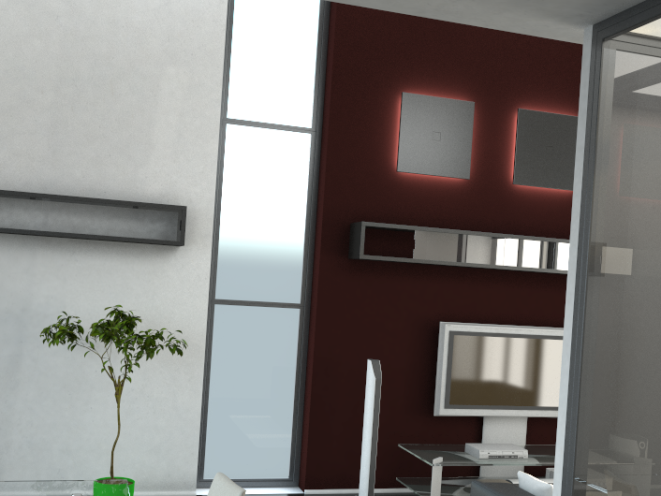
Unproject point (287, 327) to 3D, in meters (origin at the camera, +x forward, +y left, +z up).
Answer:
(7.06, 0.36, -0.67)

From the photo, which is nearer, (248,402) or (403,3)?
(403,3)

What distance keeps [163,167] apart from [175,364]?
61.4 inches

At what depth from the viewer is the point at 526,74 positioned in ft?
24.6

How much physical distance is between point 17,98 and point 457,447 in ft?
14.7

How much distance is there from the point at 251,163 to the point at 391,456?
277 cm

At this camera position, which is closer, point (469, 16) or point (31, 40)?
point (469, 16)

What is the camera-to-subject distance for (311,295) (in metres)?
7.10

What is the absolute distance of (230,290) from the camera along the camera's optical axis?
22.7 ft

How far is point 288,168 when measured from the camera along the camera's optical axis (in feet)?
23.2

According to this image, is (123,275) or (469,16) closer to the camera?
(469,16)

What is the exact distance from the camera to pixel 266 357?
7004mm

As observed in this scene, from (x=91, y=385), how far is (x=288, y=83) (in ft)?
9.66

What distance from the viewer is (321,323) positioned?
6920 mm

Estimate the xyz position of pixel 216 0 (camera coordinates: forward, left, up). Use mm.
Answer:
(6722, 903, 1967)

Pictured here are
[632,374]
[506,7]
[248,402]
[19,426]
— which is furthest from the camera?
[248,402]

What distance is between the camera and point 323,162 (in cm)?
703

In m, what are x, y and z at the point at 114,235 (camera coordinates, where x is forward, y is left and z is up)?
(6.18, 1.59, 0.09)

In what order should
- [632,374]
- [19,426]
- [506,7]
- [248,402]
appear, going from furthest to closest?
[248,402]
[19,426]
[506,7]
[632,374]

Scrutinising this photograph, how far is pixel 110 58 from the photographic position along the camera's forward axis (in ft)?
21.3

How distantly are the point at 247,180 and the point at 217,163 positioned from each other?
0.28 metres

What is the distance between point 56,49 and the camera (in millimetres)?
6381

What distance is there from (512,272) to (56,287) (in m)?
3.87
